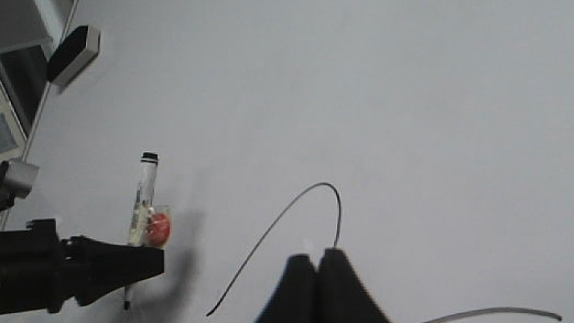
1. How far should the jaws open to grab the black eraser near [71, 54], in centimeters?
5.1 centimeters
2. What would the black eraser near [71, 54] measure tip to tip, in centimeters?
10.1 centimeters
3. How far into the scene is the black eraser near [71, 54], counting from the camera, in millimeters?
735 millimeters
